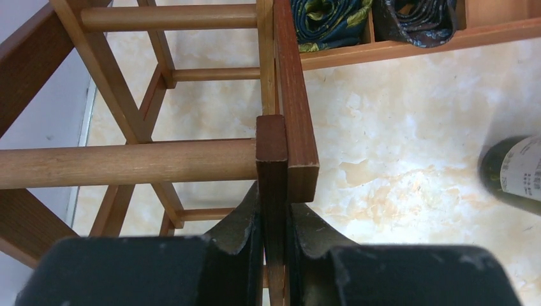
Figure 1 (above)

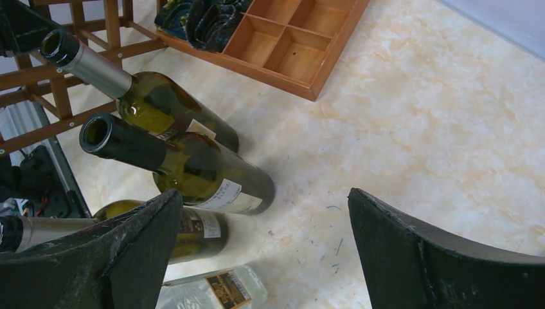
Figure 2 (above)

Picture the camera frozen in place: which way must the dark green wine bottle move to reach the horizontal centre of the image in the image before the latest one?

left

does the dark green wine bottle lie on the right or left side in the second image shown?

left

